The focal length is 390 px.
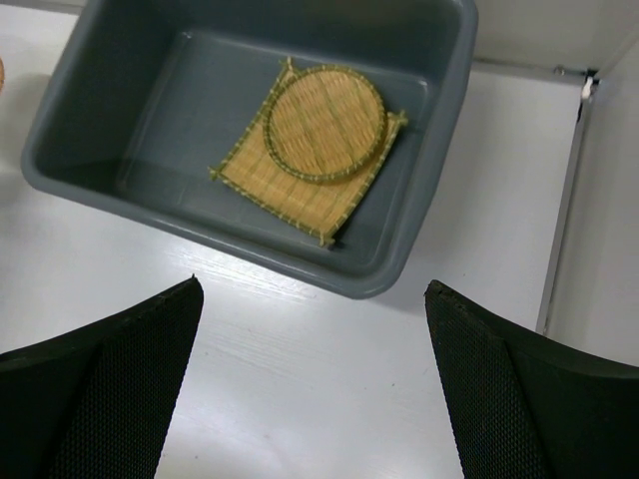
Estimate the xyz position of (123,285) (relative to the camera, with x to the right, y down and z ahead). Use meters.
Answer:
(-0.318, 0.076, 0.604)

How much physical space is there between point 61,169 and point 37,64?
332mm

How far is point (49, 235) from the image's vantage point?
0.645 metres

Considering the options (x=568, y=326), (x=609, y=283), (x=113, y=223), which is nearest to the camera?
(x=609, y=283)

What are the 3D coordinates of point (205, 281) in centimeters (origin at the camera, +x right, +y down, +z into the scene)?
(-18.3, 6.7, 58.2)

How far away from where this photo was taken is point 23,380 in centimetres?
6.3

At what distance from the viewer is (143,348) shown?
0.335 feet

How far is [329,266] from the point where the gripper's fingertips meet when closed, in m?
0.397

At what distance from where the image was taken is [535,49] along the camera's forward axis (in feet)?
1.790

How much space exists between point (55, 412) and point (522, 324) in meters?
0.531

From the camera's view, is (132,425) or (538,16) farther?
(538,16)

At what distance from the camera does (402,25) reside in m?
0.503

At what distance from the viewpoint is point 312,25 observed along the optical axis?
559 mm

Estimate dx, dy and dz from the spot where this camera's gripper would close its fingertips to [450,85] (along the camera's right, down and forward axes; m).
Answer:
(0.140, -0.186, 0.279)

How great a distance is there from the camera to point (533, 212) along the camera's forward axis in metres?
0.525

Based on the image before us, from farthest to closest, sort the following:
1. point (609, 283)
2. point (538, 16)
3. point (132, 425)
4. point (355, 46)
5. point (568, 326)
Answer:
point (355, 46), point (538, 16), point (568, 326), point (609, 283), point (132, 425)

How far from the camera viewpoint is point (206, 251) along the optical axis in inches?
23.21

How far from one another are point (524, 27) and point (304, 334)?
1.666 ft

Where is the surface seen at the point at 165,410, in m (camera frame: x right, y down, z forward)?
(-0.049, 0.052, 0.117)

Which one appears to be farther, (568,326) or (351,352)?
(351,352)

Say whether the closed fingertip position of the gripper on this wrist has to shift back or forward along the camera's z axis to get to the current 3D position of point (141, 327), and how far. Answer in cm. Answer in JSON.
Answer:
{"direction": "back", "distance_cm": 4.8}

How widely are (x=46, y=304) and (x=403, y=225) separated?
585mm

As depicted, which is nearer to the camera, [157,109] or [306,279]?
[306,279]

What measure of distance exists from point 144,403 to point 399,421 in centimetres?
46.5

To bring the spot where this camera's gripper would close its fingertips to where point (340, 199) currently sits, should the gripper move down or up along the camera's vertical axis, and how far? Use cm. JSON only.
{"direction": "up", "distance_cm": 7.2}

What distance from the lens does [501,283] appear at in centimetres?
51.3
